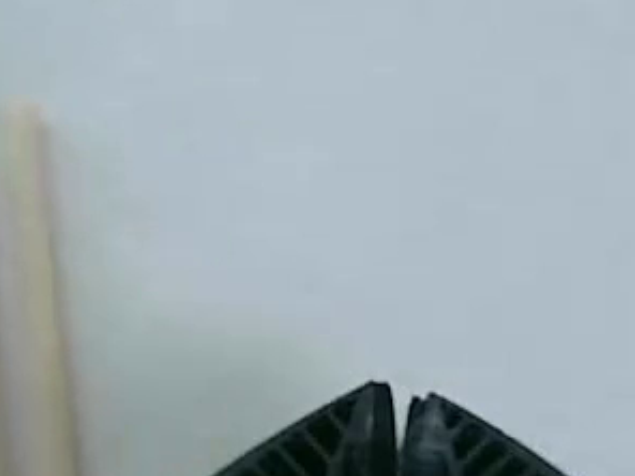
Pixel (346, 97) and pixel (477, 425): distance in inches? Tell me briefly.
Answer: 2.9 in
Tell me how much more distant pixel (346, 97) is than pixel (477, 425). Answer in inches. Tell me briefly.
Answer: 2.1 in behind.
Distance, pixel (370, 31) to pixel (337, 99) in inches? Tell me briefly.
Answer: 0.5 in
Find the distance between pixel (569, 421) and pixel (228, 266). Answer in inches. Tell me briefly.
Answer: About 2.7 in apart.
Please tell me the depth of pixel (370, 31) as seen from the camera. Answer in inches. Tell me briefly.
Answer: It's roughly 6.7 in from the lens.
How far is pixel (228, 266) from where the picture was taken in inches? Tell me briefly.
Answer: 7.0 in.
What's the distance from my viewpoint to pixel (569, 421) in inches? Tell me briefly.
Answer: Its depth is about 6.5 in.
